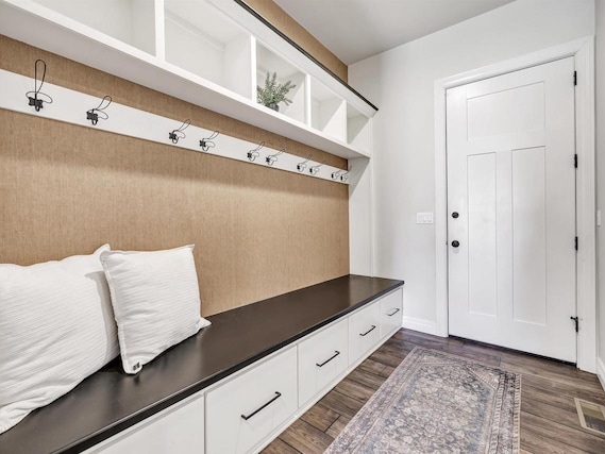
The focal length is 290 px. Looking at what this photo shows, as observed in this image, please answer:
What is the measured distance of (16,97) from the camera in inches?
43.1

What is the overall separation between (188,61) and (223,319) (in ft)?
4.92

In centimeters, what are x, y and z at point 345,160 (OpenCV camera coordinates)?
(45, -70, 308)

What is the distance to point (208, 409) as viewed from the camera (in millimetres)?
1101

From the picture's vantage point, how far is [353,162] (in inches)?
121

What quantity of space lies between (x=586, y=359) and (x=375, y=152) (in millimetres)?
2286

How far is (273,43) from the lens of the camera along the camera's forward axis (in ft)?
5.96

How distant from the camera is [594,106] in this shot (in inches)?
77.5

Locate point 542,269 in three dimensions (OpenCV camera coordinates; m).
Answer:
(1.82, 0.32, 2.20)

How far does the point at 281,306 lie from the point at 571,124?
7.96 feet

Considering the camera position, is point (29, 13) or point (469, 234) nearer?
point (29, 13)

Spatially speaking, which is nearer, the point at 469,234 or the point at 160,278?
the point at 160,278

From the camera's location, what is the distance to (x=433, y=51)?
265 cm

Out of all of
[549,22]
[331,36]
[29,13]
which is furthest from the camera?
[331,36]

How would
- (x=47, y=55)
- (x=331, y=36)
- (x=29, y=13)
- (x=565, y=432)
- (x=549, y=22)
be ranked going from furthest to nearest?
(x=331, y=36) → (x=549, y=22) → (x=565, y=432) → (x=47, y=55) → (x=29, y=13)

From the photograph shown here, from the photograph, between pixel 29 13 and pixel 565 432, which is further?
pixel 565 432

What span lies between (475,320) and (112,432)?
2611 millimetres

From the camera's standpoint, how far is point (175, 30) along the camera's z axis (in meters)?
1.63

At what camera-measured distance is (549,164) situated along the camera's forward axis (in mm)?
2157

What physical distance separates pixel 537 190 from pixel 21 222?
305 cm

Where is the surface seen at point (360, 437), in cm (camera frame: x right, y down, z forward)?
(28, 102, 142)

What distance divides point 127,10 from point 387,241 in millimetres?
2556

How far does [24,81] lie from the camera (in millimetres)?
1114
